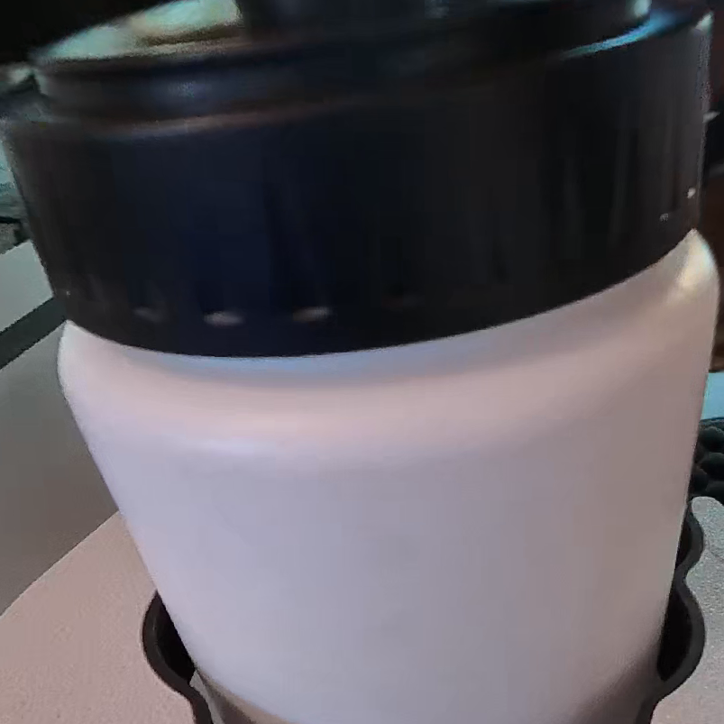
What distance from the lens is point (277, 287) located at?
0.188 ft

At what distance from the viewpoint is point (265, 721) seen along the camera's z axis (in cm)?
7.9

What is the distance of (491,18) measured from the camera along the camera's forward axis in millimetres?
54

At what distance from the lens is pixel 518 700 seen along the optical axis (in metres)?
0.07

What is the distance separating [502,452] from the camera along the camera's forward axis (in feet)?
0.19

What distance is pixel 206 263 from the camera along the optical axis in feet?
0.19

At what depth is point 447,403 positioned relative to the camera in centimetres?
5.8
